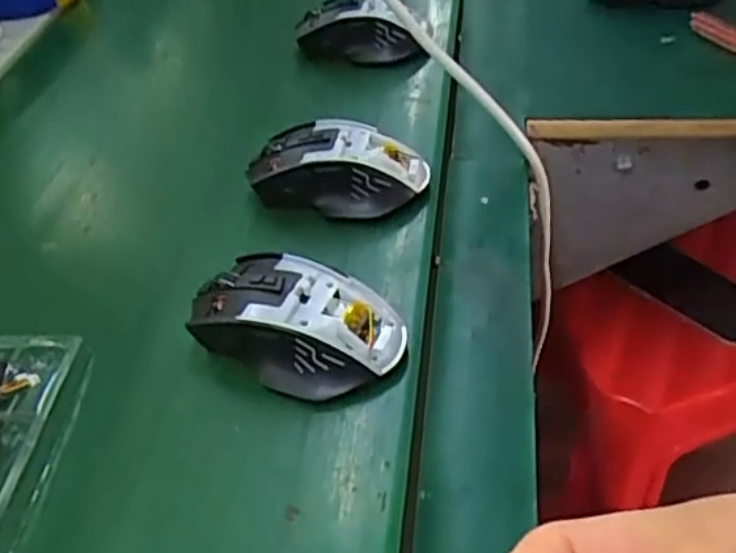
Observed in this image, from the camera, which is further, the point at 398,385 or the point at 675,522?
the point at 398,385

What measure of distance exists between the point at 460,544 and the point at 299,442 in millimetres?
90

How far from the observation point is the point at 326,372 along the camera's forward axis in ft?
1.220

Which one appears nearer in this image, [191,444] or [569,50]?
[191,444]

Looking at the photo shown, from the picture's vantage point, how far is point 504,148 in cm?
49.2

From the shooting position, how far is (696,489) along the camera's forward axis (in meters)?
1.038

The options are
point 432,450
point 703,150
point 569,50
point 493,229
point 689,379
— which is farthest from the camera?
point 689,379

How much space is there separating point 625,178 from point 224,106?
1275 millimetres

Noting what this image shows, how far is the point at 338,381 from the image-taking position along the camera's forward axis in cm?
37.2

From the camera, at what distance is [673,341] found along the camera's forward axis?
784mm

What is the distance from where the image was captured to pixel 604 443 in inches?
29.68

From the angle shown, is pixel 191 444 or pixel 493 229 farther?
pixel 493 229

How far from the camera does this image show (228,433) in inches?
14.29

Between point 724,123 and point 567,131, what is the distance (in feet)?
0.338

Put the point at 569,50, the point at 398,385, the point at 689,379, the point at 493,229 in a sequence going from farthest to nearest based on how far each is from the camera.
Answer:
the point at 689,379 > the point at 569,50 > the point at 493,229 > the point at 398,385

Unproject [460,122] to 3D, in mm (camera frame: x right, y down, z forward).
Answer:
(63, -105, 511)

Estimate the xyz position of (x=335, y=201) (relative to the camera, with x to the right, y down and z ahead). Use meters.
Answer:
(-0.020, -0.047, 0.470)

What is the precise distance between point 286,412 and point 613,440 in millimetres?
484

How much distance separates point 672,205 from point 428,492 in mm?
354

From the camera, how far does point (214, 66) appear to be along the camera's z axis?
1630 mm

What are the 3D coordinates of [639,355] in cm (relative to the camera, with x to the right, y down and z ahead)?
(28.7, 8.4, 79.4)

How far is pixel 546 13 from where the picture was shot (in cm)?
62.7

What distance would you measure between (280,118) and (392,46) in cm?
101.3
